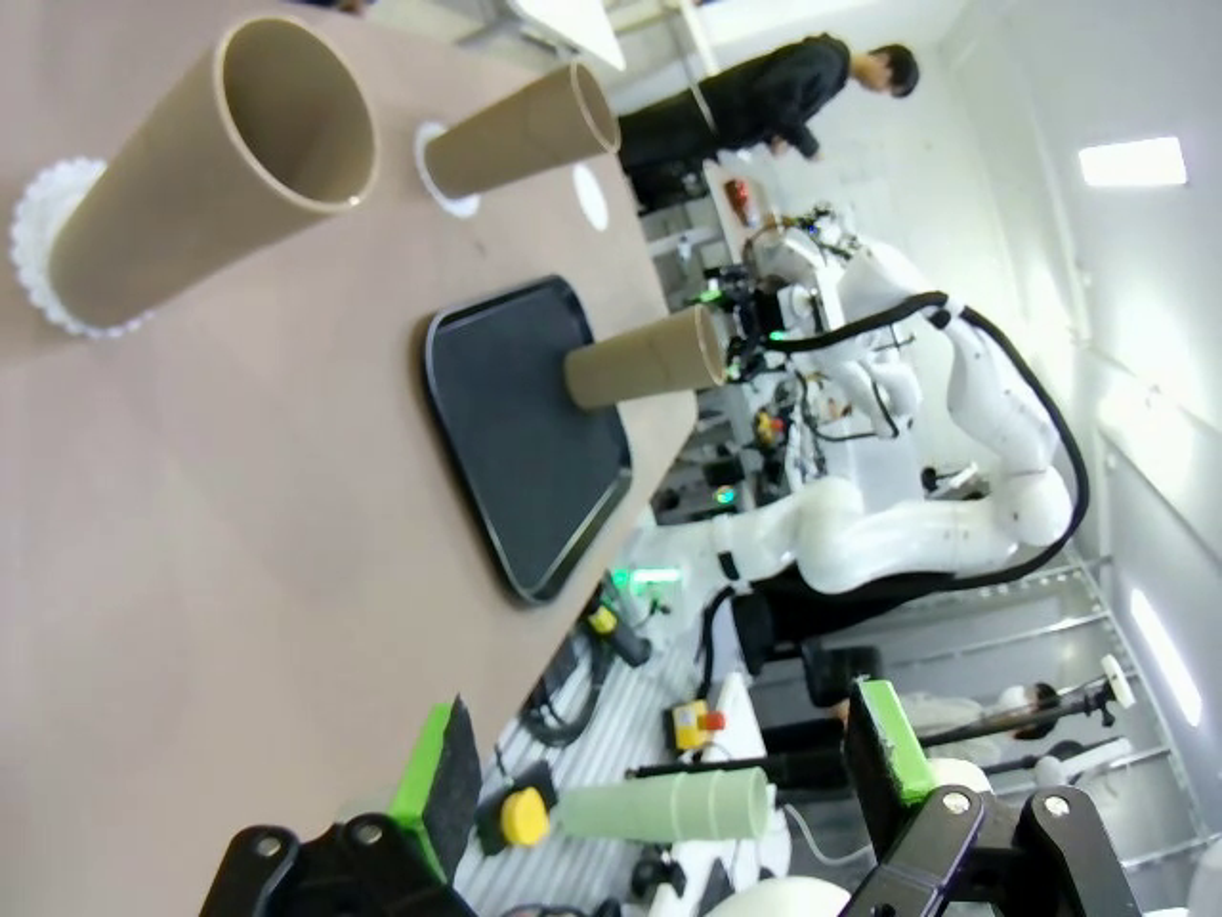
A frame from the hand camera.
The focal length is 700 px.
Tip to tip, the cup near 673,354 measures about 16.7 centimetres.
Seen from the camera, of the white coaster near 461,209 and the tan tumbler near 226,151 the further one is the white coaster.
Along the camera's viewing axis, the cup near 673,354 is 68.4 centimetres out.
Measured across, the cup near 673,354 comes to 6.7 centimetres.
